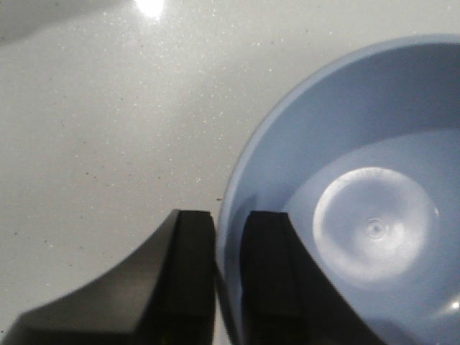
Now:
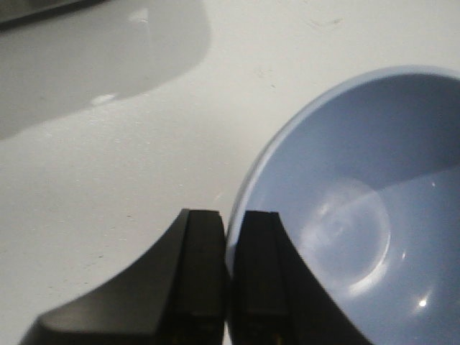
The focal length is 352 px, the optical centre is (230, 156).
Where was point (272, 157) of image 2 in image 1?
moved
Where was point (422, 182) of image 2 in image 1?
out of view
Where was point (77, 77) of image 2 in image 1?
out of view
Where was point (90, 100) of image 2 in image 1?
out of view
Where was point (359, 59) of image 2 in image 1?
out of view
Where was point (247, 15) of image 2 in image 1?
out of view
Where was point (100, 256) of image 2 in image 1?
hidden
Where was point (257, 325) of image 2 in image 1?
on the gripper
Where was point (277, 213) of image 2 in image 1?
on the gripper
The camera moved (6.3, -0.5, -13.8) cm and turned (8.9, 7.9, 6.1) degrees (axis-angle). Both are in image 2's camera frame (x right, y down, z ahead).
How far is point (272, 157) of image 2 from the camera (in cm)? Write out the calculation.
Same point in image 1: it moved, so can't triangulate
Depth ≈ 12.9 cm
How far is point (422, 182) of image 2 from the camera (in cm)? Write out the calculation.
Same point in image 1: out of view, so can't triangulate
Depth ≈ 16.0 cm
